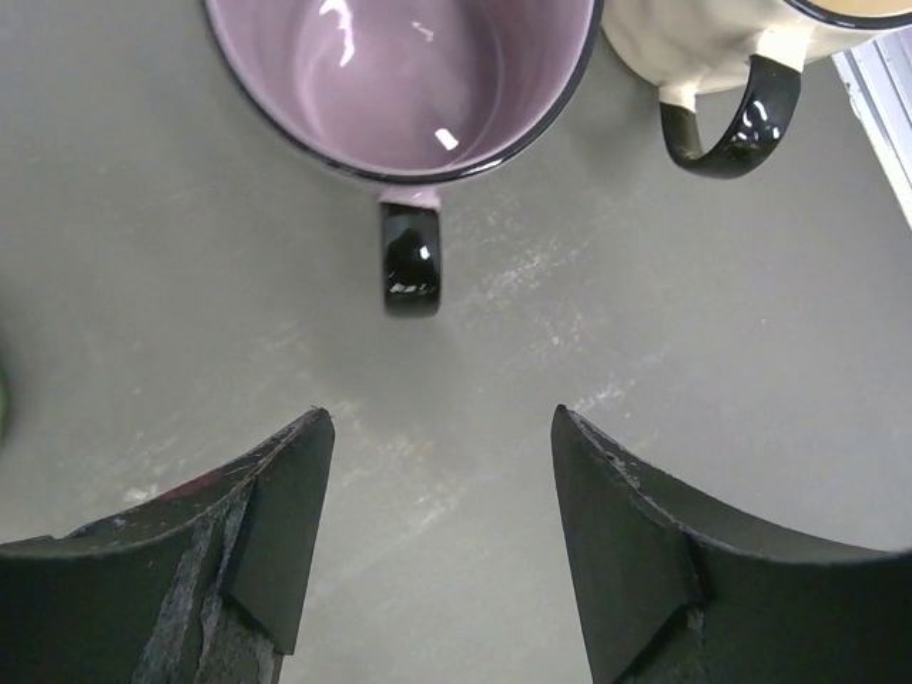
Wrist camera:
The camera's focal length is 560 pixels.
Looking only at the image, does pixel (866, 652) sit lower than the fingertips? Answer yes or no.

Yes.

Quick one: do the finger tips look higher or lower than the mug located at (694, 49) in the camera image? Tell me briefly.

The finger tips are lower in the camera image.

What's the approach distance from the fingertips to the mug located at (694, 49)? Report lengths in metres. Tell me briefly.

Approximately 0.098 m.

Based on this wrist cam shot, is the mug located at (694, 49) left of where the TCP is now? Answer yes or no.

No

